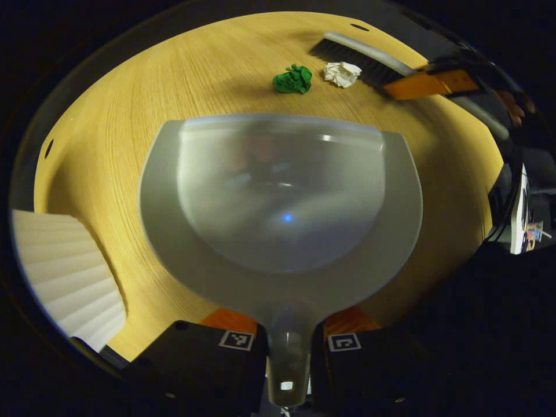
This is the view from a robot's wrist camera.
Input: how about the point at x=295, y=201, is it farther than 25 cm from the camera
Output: No.
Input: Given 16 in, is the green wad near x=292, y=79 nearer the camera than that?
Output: Yes.
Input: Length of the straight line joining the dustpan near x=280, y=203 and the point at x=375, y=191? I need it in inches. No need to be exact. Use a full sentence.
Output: The estimated distance from the point at x=375, y=191 to the dustpan near x=280, y=203 is 4 in.
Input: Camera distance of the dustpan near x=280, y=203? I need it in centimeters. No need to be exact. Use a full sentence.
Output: The dustpan near x=280, y=203 is at a depth of 16 cm.
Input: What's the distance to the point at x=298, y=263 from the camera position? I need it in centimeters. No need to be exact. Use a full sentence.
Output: From where the picture was taken, the point at x=298, y=263 is about 15 cm away.
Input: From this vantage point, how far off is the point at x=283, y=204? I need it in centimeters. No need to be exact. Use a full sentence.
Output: The estimated depth of the point at x=283, y=204 from the camera is 16 cm.
